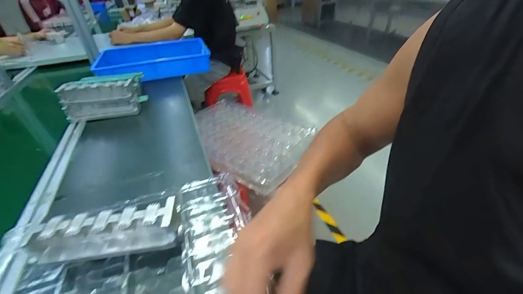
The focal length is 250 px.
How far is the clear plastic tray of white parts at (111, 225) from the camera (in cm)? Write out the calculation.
Endpoints: (26, 249), (177, 222)
Real size: about 22.0 cm
Size in pixels = sqrt((177 - 26)^2 + (249 - 222)^2) = 153 px
Distance from the camera = focal length * real size / size in pixels = 250 * 22.0 / 153 = 35.9 cm
